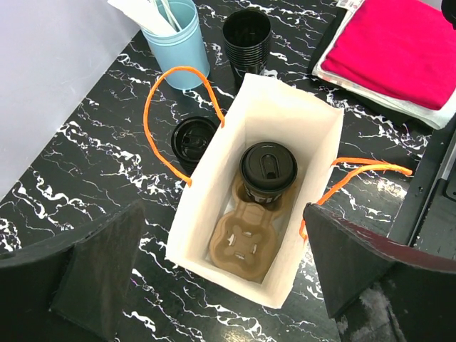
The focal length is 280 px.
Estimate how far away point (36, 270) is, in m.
0.06
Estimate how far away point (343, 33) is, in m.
0.59
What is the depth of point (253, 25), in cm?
52.3
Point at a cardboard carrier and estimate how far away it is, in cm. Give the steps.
Pixel: (242, 239)
Endpoints: (225, 213), (279, 233)
Apparent size = sqrt((279 - 225)^2 + (233 - 213)^2) = 58 px
Real size: about 10.0 cm
Depth = focal length * real size / apparent size = 280 * 10.0 / 58 = 48.3 cm
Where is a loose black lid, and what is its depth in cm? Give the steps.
Pixel: (194, 140)
Endpoints: (178, 159), (203, 117)
Apparent size = sqrt((203 - 178)^2 + (159 - 117)^2) = 49 px
Real size: about 8.8 cm
Depth = focal length * real size / apparent size = 280 * 8.8 / 49 = 50.3 cm
